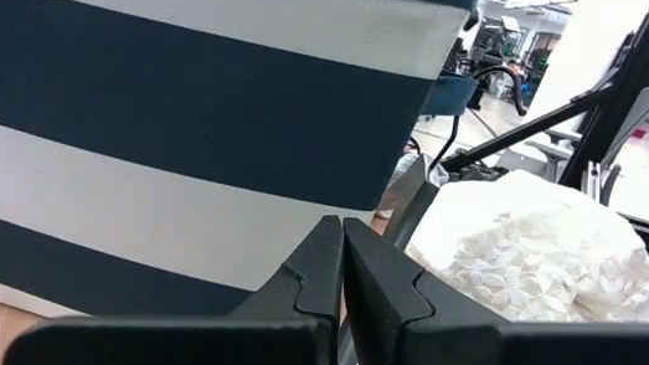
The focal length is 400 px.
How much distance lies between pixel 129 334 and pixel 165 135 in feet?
0.535

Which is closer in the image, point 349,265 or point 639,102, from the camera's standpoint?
point 349,265

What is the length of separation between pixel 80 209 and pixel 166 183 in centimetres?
6.0

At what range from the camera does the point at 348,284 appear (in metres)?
0.094

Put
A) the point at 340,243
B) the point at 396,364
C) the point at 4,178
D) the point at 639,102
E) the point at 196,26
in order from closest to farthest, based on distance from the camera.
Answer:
the point at 396,364
the point at 340,243
the point at 196,26
the point at 4,178
the point at 639,102

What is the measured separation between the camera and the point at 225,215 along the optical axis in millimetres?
208

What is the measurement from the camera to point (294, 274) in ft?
0.237

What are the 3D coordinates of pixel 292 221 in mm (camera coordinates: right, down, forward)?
(-17, 20, 208)

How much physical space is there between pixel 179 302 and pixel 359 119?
0.167 meters

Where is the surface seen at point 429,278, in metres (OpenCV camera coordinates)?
(0.018, 0.017, 0.072)

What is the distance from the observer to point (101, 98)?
0.571 ft

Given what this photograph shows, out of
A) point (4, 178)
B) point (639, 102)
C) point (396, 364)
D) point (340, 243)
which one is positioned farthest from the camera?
point (639, 102)

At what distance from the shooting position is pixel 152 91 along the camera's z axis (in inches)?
6.71

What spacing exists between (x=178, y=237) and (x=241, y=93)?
0.096 meters

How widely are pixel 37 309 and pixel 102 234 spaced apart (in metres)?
0.111

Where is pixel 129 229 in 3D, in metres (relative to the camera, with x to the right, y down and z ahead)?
(-0.109, 0.026, 0.220)

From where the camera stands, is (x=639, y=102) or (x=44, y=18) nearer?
(x=44, y=18)

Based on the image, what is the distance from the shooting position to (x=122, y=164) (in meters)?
0.194

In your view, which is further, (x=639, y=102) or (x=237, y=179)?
(x=639, y=102)

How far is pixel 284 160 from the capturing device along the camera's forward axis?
0.188m

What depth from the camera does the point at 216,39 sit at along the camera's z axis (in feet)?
0.515

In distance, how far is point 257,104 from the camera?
0.173 metres

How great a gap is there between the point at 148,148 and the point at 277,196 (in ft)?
0.217
